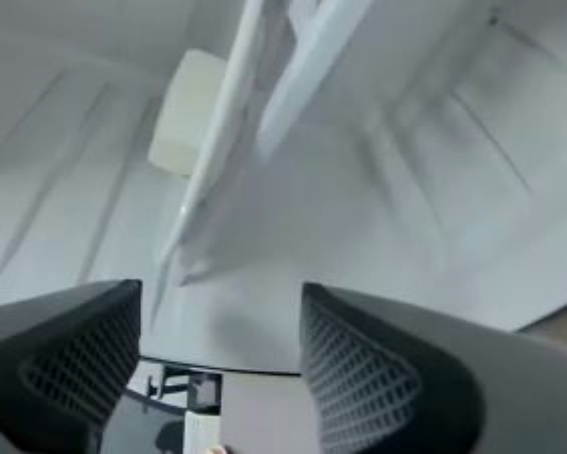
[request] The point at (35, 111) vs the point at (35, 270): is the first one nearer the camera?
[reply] no
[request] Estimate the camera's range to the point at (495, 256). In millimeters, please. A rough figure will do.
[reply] 184 millimeters
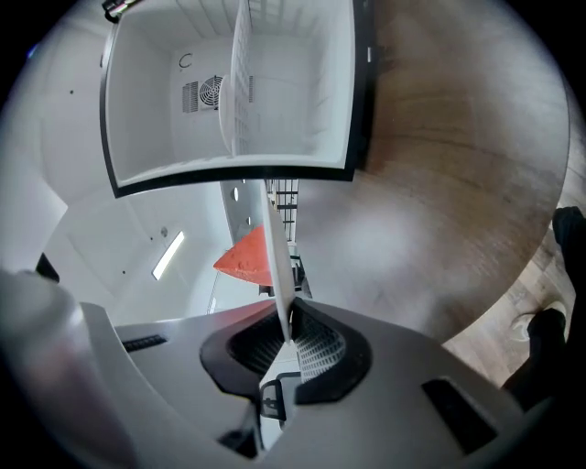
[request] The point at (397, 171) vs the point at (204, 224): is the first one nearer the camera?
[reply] yes
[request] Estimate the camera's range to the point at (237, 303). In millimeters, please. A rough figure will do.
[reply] 2670 millimeters
